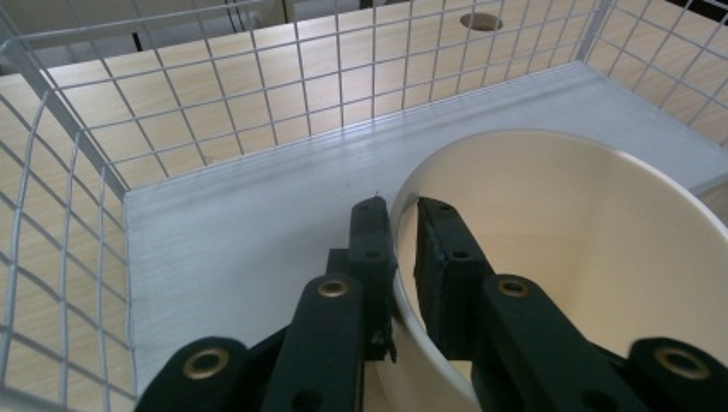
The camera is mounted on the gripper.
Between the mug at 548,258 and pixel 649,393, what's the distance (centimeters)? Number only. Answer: 13.3
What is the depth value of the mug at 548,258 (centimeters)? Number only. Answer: 17.8
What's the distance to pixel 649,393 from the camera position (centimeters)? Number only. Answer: 5.4
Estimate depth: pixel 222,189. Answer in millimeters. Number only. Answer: 239
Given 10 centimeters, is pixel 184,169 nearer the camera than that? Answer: no
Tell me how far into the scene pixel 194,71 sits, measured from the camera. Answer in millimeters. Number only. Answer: 362
